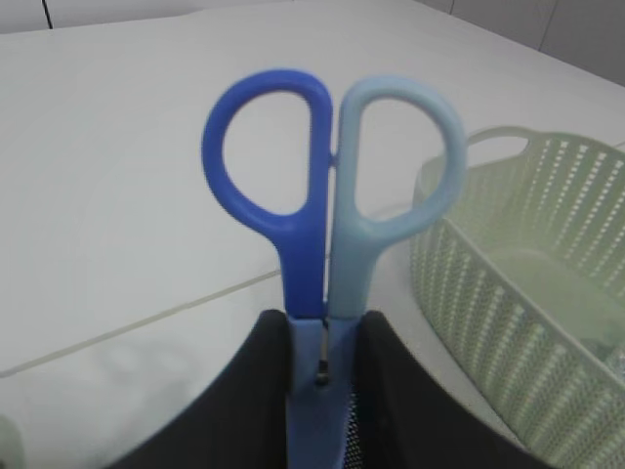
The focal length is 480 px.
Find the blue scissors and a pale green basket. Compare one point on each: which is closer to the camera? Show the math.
Blue scissors: pixel (322, 327), depth ≈ 10.9 cm
Pale green basket: pixel (520, 273), depth ≈ 34.8 cm
Compare the depths: 10.9 < 34.8
Closer to the camera: blue scissors
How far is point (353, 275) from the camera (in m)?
0.10
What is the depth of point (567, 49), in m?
1.17
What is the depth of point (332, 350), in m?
0.11
